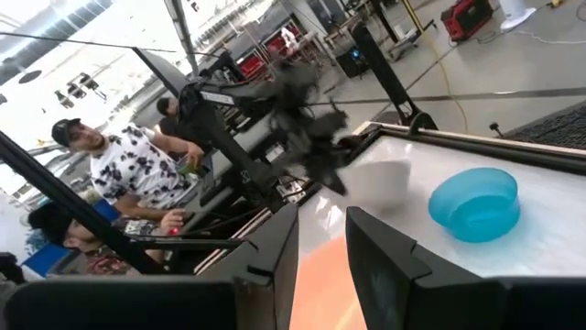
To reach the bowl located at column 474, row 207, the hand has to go right.
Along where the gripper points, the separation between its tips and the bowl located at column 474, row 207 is twenty-seven centimetres.
